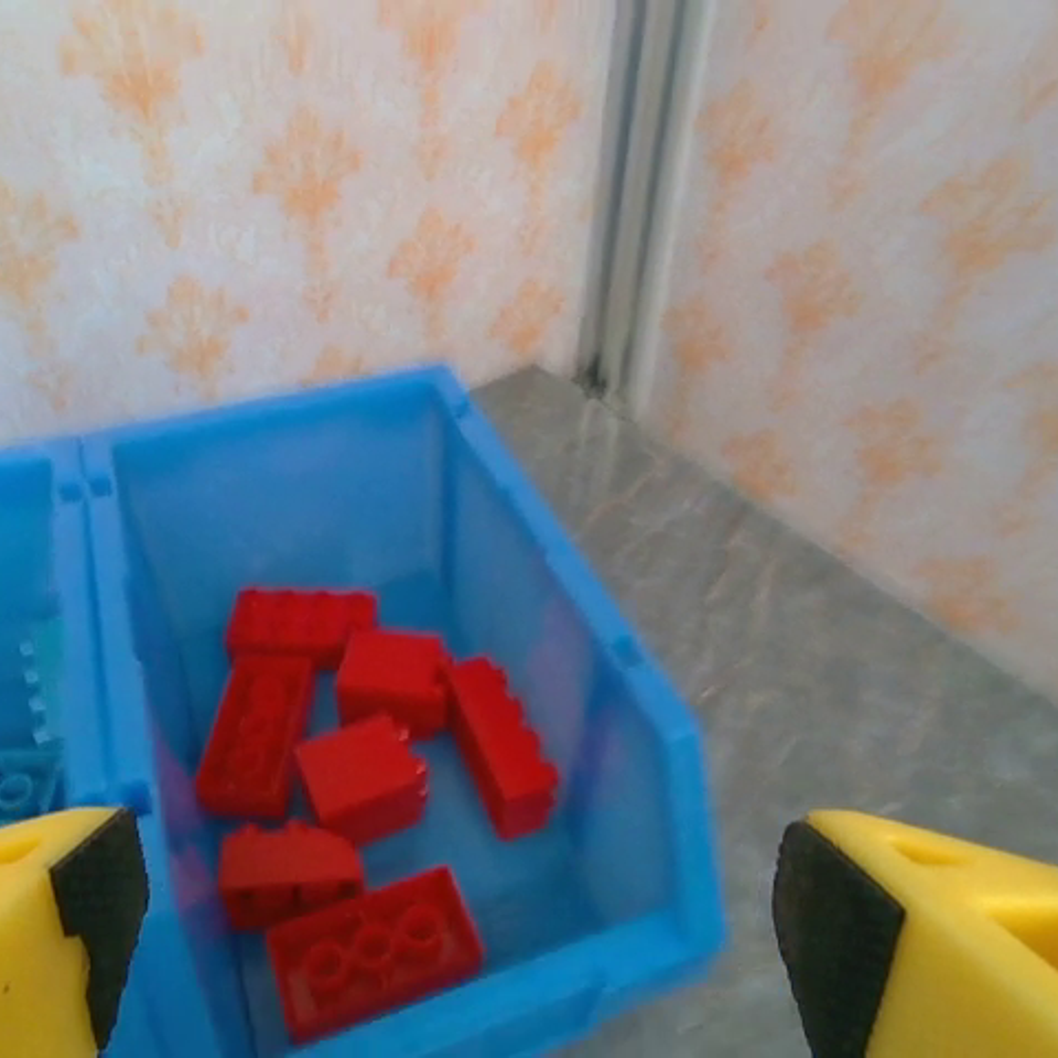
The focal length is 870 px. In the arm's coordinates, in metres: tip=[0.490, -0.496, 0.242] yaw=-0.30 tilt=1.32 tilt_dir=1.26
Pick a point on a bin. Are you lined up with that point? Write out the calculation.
Bin: at (638, 673)
Spot straight below the gripper: below the image
Offset right in the image ≈ 0.055 m
Offset up in the image ≈ 0.116 m
Image right, in the arm's axes = (cos(yaw), sin(yaw)) = (cos(-0.30), sin(-0.30)) = (0.955, -0.296)
Image up, in the arm's axes = (-sin(yaw), cos(yaw)) = (0.296, 0.955)
Move = offset right · image right + offset up · image up = 0.055 · (0.955, -0.296) + 0.116 · (0.296, 0.955) = (0.087, 0.095) m
Goal = tip + move = (0.490, -0.496) + (0.087, 0.095) = (0.577, -0.401) m
Distance to move = √(0.087² + 0.095²) = 0.129 m
Lined up (within 0.02 m)? 0.129 ≥ 0.02, so no
